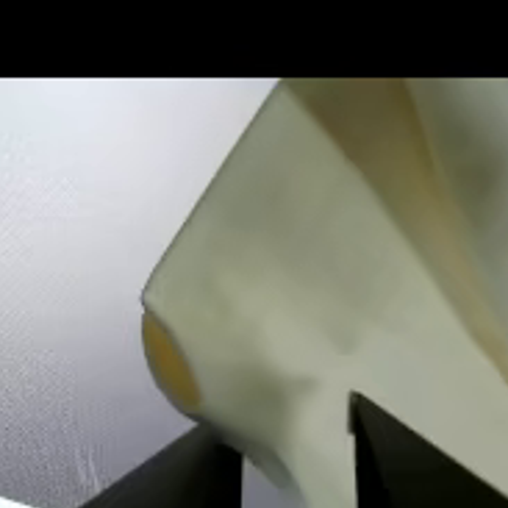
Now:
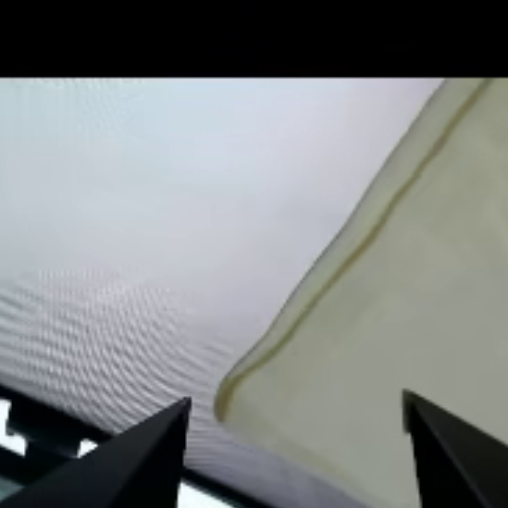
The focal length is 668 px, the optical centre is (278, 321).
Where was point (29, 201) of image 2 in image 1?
out of view
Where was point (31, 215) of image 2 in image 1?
out of view
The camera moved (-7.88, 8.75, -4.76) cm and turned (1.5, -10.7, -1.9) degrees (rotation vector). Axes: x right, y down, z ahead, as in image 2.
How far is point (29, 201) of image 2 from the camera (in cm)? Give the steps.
In image 1: out of view, so can't triangulate
Depth ≈ 19.0 cm
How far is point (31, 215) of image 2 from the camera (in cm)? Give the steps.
In image 1: out of view, so can't triangulate
Depth ≈ 19.2 cm
